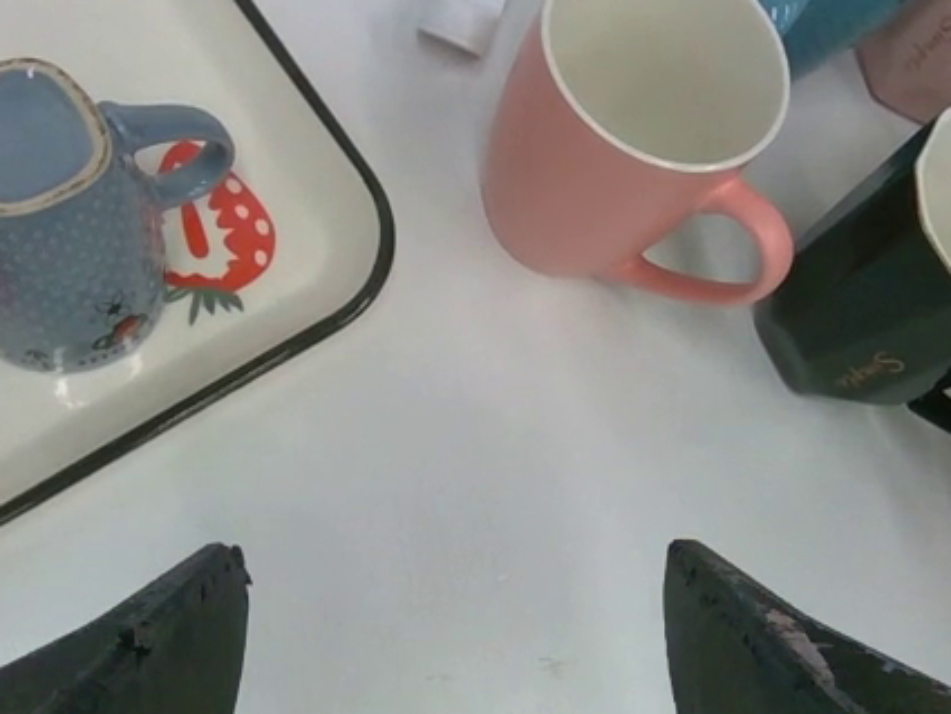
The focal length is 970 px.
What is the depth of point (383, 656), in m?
0.324
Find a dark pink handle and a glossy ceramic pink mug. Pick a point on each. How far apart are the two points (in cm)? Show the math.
Dark pink handle: at (737, 198), depth ≈ 29.9 cm
Glossy ceramic pink mug: at (650, 79), depth ≈ 33.4 cm
Difference in the image plane ≈ 5.4 cm
Depth difference = 33.4 − 29.9 = 3.5 cm
Straight-line distance = √(difference in the image plane² + depth difference²) = √(5.4² + 3.5²) = 6.4 cm
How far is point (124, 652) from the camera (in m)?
0.098
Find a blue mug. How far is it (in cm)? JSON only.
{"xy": [43, 207], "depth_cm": 24.2}
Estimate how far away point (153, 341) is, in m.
0.329
